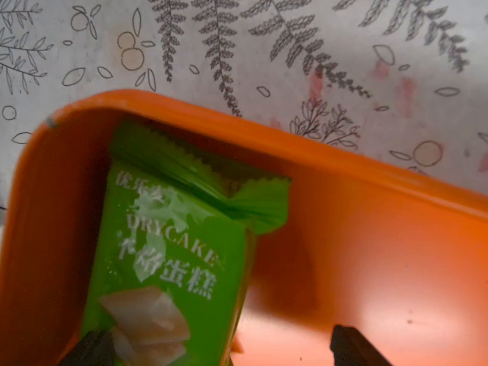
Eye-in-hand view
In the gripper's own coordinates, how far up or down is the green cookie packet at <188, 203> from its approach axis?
up by 1.7 inches

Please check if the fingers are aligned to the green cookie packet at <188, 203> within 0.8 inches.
no

